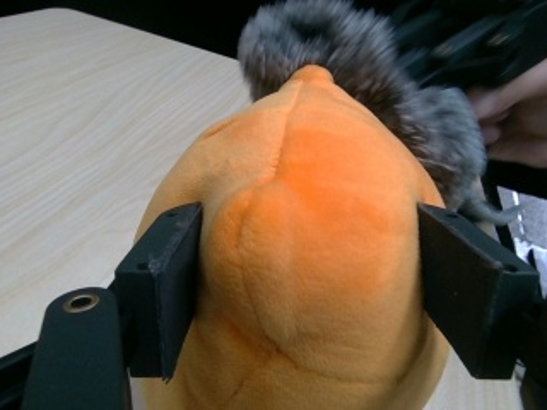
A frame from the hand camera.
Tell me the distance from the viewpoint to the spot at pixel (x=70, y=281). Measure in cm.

About 20 centimetres

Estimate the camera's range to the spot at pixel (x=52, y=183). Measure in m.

About 0.25 metres

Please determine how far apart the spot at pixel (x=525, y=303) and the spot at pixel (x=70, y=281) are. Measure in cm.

About 21 centimetres

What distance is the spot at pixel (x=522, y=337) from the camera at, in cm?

About 7 centimetres

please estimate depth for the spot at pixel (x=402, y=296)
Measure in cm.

About 8 centimetres

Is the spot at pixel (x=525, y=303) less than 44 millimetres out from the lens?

Nope

